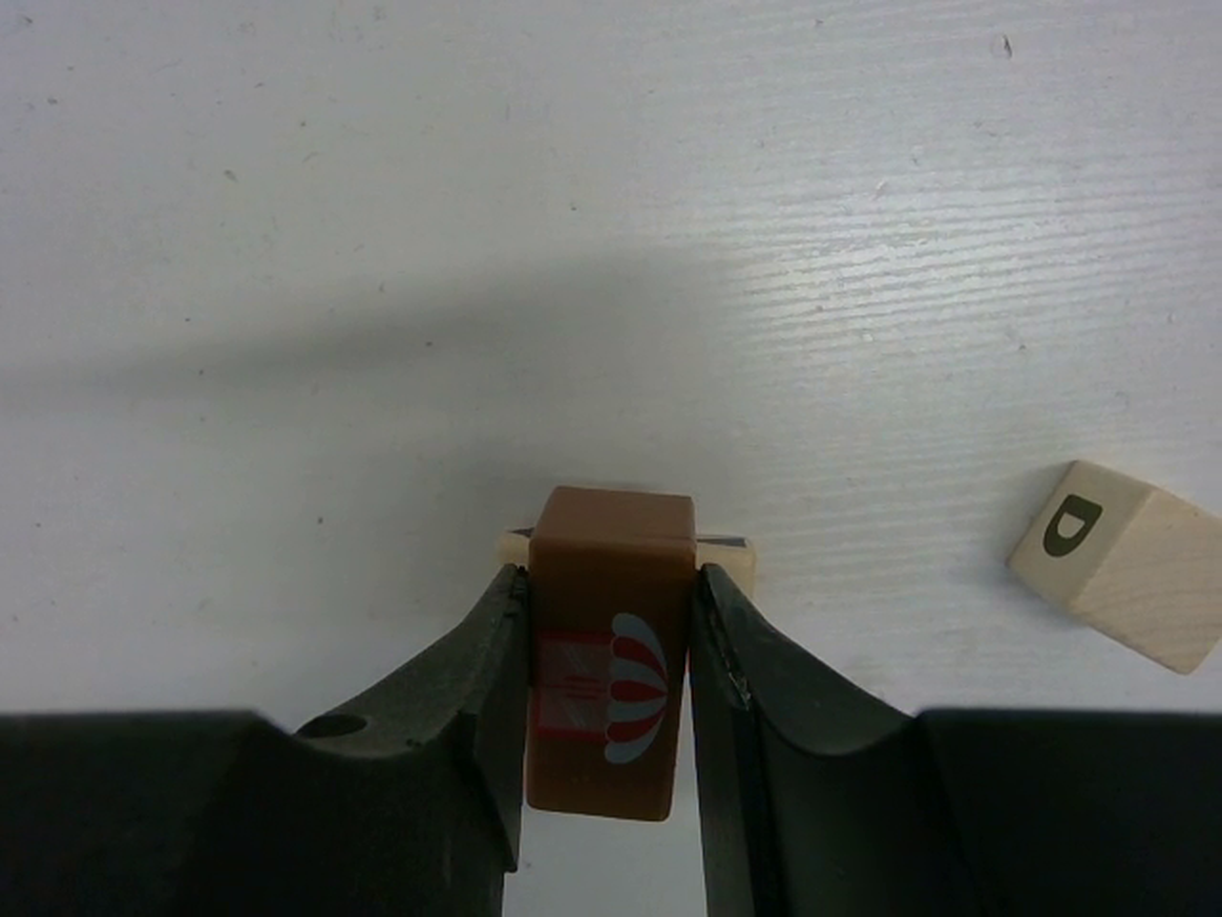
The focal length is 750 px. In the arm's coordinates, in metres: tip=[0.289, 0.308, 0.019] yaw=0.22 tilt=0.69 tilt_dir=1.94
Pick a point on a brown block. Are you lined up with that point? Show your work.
Brown block: at (613, 554)
Going straight down, the gripper lands at: (610, 581)
Error right in the picture ≈ 0.003 m
Error up in the picture ≈ 0.010 m
Picture right, in the arm's axes = (cos(yaw), sin(yaw)) = (cos(0.22), sin(0.22)) = (0.976, 0.218)
Picture up, in the arm's axes = (-sin(yaw), cos(yaw)) = (-0.218, 0.976)
Move = error right × picture right + error up × picture up = 0.003 × (0.976, 0.218) + 0.010 × (-0.218, 0.976) = (0.001, 0.010) m
Goal = tip + move = (0.289, 0.308) + (0.001, 0.010) = (0.290, 0.318) m
Distance to move = √(0.001² + 0.010²) = 0.010 m
Lined up (within 0.02 m)? 0.010 < 0.02, so yes
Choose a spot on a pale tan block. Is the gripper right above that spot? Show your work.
Pale tan block: at (1117, 553)
Going straight down, the gripper lands at: (610, 581)
Error right in the picture ≈ 0.099 m
Error up in the picture ≈ 0.006 m
Picture right, in the arm's axes = (cos(yaw), sin(yaw)) = (cos(0.22), sin(0.22)) = (0.976, 0.218)
Picture up, in the arm's axes = (-sin(yaw), cos(yaw)) = (-0.218, 0.976)
Move = error right × picture right + error up × picture up = 0.099 × (0.976, 0.218) + 0.006 × (-0.218, 0.976) = (0.095, 0.027) m
Goal = tip + move = (0.289, 0.308) + (0.095, 0.027) = (0.384, 0.335) m
Distance to move = √(0.095² + 0.027²) = 0.099 m
Lined up (within 0.02 m)? 0.099 ≥ 0.02, so no
